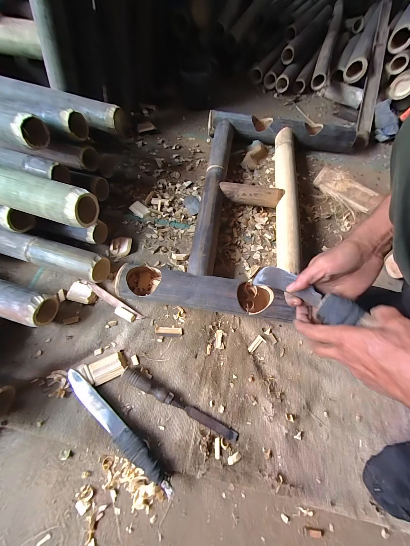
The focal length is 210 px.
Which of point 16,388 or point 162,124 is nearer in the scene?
point 16,388

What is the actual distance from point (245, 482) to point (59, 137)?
31.73 inches

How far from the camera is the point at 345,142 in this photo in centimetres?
70.3

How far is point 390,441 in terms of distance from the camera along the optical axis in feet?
1.287

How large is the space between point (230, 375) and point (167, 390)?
0.424ft

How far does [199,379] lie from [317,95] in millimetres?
1192

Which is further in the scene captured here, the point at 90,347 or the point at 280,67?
the point at 280,67

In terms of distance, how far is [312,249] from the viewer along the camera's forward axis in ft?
1.932

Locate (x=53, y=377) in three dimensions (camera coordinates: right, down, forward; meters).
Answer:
(-0.298, 0.207, 0.411)

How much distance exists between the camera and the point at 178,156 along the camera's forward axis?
2.321 feet

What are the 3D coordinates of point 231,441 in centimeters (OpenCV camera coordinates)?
(4.9, 31.0, 38.6)

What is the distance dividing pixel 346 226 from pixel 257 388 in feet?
1.710

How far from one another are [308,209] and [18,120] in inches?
28.60

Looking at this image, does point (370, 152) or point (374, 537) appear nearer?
point (374, 537)

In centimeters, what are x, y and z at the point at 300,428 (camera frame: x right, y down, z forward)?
(18.1, 29.5, 39.7)

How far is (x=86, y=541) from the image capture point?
33.0 cm

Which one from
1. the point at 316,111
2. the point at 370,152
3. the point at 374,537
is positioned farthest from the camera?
the point at 316,111

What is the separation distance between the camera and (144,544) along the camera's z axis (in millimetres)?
331

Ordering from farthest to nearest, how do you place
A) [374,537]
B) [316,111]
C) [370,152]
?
1. [316,111]
2. [370,152]
3. [374,537]

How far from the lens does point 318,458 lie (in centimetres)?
38.0

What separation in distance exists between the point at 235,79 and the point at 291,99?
256 millimetres

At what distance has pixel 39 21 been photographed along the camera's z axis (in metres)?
0.501

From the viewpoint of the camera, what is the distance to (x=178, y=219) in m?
0.601
